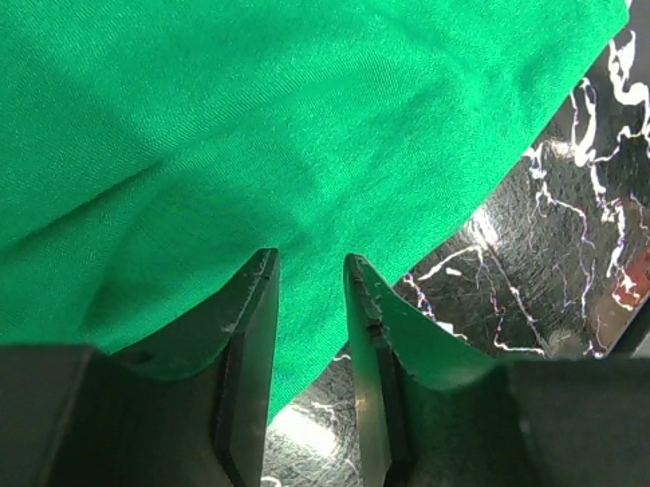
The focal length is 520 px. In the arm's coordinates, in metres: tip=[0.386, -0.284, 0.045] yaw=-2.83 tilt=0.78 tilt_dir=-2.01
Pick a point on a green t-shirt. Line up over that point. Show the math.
Green t-shirt: at (160, 77)
Spot straight below the gripper: (293, 254)
Gap right in the picture ≈ -0.037 m
Gap up in the picture ≈ 0.054 m
Picture right, in the arm's axes = (cos(yaw), sin(yaw)) = (cos(-2.83), sin(-2.83)) = (-0.952, -0.307)
Picture up, in the arm's axes = (-sin(yaw), cos(yaw)) = (0.307, -0.952)
Move = gap right × picture right + gap up × picture up = -0.037 × (-0.952, -0.307) + 0.054 × (0.307, -0.952) = (0.052, -0.040) m
Target = tip + move = (0.386, -0.284) + (0.052, -0.040) = (0.438, -0.324) m
Distance to move = √(0.052² + (-0.040)²) = 0.066 m
Lined up before the move (within 0.02 m)? 0.066 ≥ 0.02, so no
